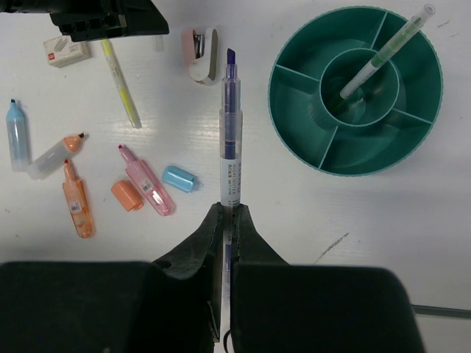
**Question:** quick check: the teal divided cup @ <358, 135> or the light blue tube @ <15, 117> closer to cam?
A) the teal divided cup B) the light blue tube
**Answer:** A

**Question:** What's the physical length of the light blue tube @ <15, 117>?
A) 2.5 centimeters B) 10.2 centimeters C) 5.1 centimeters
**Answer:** B

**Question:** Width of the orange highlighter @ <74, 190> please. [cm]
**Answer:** 2.5 centimeters

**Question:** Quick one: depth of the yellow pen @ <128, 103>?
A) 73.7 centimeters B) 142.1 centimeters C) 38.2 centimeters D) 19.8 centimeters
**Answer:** C

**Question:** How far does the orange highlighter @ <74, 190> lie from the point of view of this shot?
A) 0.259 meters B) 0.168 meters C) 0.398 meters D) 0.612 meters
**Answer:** C

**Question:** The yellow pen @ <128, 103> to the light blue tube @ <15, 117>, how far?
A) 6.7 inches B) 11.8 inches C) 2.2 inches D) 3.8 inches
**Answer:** A

